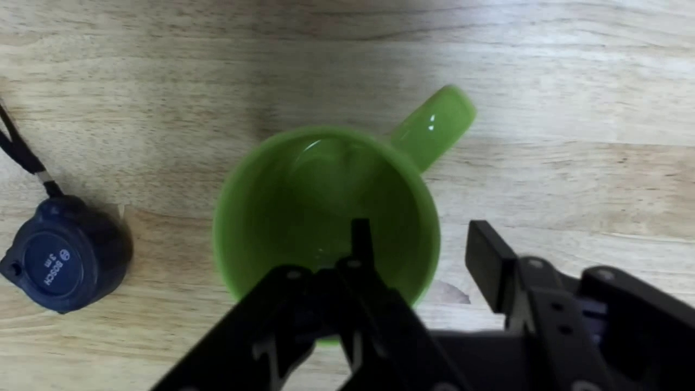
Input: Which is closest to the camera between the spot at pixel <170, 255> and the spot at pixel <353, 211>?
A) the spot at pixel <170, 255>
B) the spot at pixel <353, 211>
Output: B
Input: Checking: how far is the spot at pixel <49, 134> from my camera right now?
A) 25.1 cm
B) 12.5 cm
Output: A
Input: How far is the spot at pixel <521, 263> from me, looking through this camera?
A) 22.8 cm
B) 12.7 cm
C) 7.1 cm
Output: B
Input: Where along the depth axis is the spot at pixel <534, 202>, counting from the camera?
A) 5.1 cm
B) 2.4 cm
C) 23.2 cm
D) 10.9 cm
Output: C
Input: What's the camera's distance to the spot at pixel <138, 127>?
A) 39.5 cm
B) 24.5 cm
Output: B
